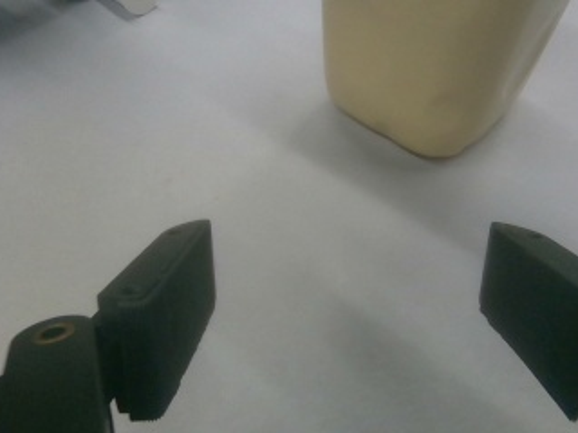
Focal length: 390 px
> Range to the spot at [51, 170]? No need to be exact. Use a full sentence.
The distance between the lens and the spot at [51, 170] is 20 centimetres.
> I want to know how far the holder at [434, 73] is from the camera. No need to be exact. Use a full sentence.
The holder at [434, 73] is at a depth of 14 centimetres.
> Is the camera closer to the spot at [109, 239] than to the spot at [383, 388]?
No
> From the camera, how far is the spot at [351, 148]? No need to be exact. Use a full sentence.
Measured from the camera, the spot at [351, 148] is 19 centimetres away.
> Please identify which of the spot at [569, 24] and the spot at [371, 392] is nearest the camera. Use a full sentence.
Depth-wise, of the spot at [569, 24] and the spot at [371, 392], the nearer is the spot at [371, 392].
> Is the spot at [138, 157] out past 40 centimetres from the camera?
No
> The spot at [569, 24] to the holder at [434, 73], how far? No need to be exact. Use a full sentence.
The distance of the spot at [569, 24] from the holder at [434, 73] is about 17 centimetres.
